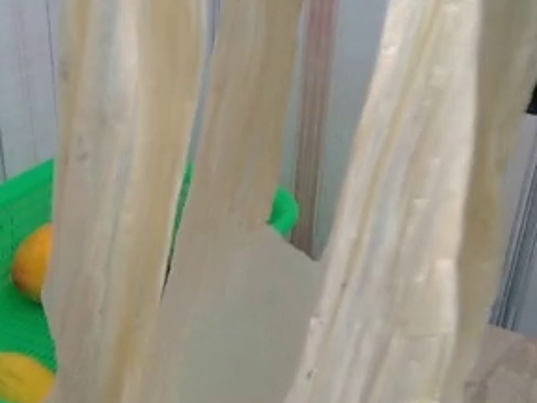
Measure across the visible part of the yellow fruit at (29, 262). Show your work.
Physical size ≈ 5.7 cm
Opposite edges: (23, 291), (38, 229)
Size in the image = √((38 - 23)² + (291 - 229)²) = 64 px
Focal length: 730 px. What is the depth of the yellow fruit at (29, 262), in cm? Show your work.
Depth = focal length · physical size / size in the image = 730 · 5.7 / 64 = 65.0 cm
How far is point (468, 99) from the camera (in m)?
0.073
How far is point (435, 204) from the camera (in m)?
0.075
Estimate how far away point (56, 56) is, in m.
0.799
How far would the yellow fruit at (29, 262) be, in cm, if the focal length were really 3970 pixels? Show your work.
Depth = focal length · physical size / size in the image = 3970 · 5.7 / 64 = 353.6 cm
